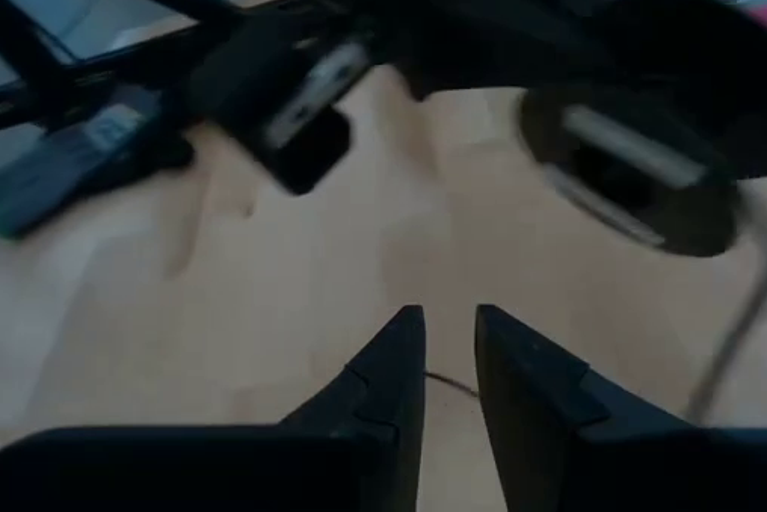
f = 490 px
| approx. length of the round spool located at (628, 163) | 6.7 cm |
